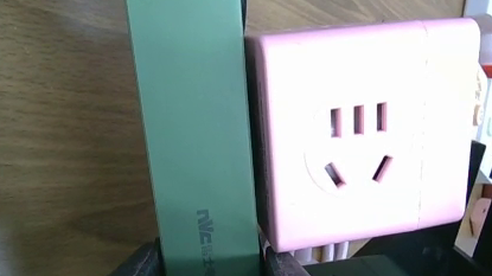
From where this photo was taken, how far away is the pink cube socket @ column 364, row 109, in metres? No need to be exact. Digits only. 0.12
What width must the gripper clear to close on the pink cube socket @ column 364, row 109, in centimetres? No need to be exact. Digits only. 6
